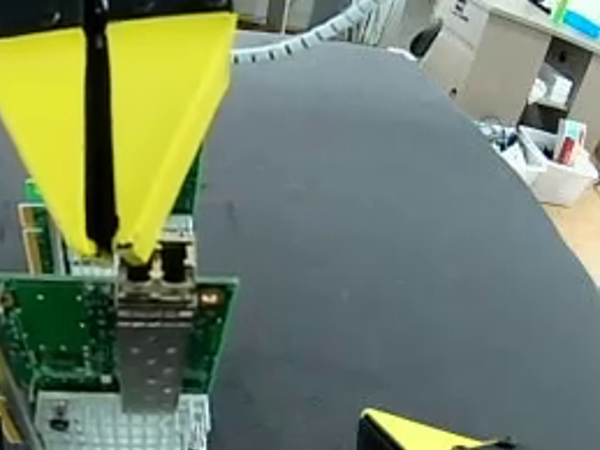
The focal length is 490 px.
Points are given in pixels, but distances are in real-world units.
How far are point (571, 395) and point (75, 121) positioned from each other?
0.35 meters

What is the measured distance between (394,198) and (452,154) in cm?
13.9

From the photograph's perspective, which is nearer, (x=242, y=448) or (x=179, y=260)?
(x=179, y=260)

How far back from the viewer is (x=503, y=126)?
2.06m

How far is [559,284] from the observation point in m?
0.39

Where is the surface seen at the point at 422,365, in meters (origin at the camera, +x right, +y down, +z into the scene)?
(0.079, 0.085, 0.290)

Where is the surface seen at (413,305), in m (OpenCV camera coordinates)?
(0.080, 0.053, 0.328)

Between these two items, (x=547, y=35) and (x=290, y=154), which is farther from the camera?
(x=547, y=35)

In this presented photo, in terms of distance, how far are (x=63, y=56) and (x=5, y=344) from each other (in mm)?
68

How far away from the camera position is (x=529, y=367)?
0.31 metres

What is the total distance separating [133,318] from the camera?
0.283ft

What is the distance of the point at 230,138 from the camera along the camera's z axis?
0.43m

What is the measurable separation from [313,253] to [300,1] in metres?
2.73

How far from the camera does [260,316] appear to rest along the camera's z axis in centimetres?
28.8

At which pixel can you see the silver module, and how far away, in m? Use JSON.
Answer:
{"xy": [158, 342], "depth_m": 0.092}

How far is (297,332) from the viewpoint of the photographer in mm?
285

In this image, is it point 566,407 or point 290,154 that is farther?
point 290,154

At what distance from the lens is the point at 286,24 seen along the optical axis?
2754mm
